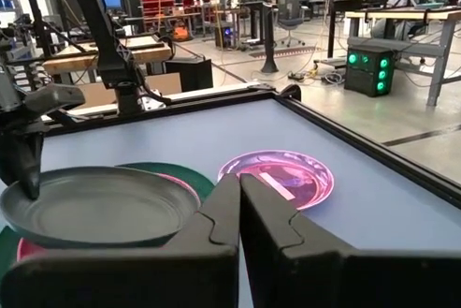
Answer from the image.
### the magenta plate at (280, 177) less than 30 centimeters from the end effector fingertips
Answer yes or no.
No.

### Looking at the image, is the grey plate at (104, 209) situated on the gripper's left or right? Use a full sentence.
With the gripper as reference, the grey plate at (104, 209) sits to the left.

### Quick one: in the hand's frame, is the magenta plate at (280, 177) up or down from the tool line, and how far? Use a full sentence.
The up/down offset of the magenta plate at (280, 177) from the tool axis, in the tool frame, is 0.159 meters down.

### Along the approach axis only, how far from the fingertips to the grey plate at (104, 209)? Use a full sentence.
The remaining forward travel before the fingers are even with the grey plate at (104, 209) is 0.168 meters.

